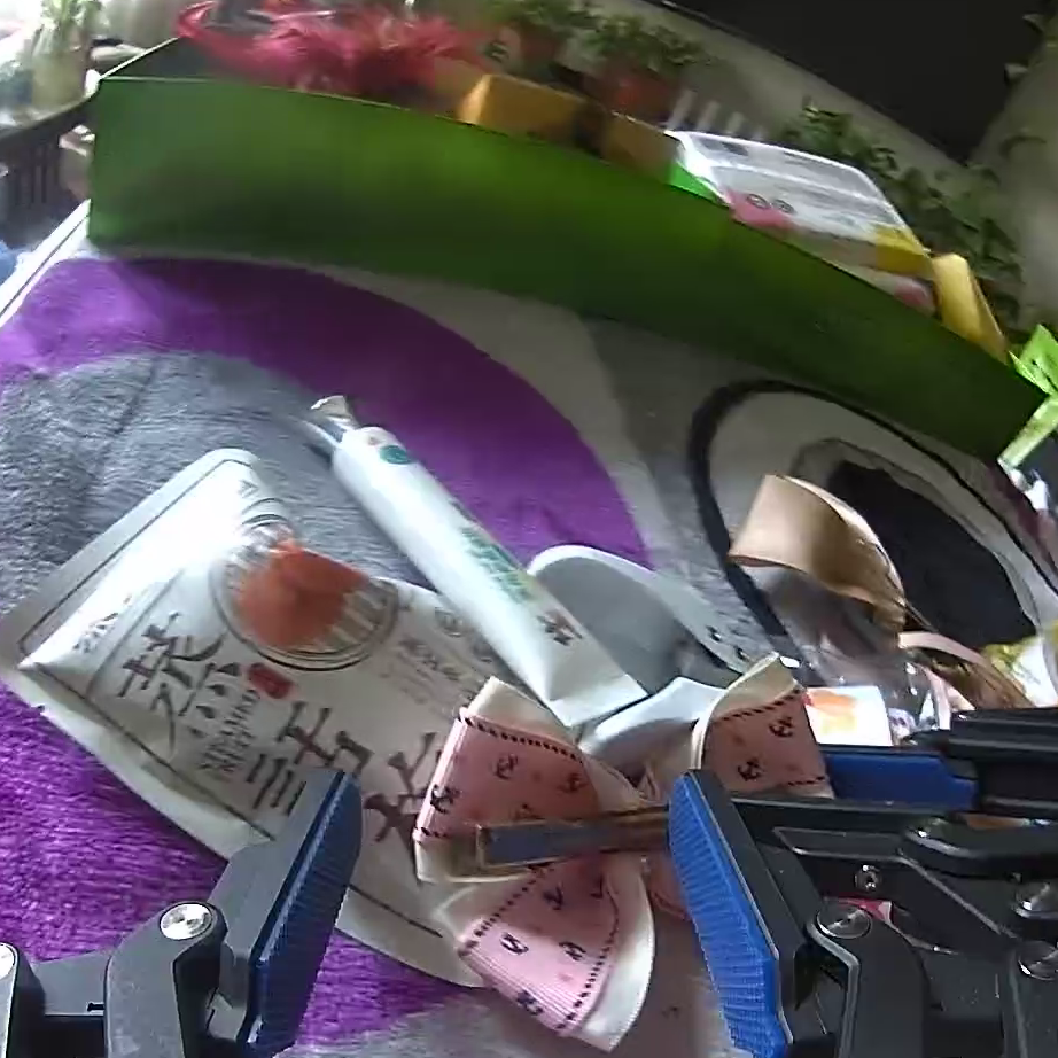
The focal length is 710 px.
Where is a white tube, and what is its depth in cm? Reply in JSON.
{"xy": [555, 659], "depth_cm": 14.2}
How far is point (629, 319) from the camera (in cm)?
30.7
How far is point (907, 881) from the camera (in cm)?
9.5
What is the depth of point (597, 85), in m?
1.45
